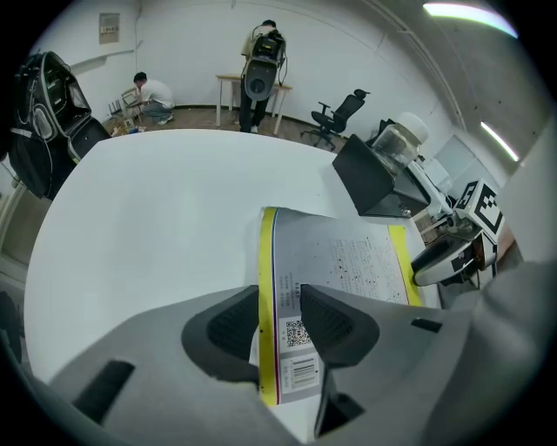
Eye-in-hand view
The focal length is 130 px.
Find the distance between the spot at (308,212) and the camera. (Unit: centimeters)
18 centimeters
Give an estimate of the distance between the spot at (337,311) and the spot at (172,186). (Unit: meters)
0.21 meters
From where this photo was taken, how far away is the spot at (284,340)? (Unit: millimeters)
84 millimeters
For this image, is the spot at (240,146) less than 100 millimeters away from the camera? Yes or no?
no
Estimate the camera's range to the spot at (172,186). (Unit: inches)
6 inches
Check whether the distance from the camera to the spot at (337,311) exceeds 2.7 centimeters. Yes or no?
yes
